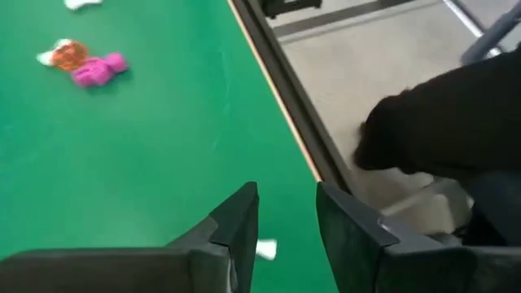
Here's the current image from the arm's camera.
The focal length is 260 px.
forward gap from fingertips along the tool axis to the white trinket at <266, 247> (centimeters):
2.7
sideways and up-down TCP shift to the white trinket at <266, 247> (centimeters; positive means right and up):
[-0.8, -5.0]
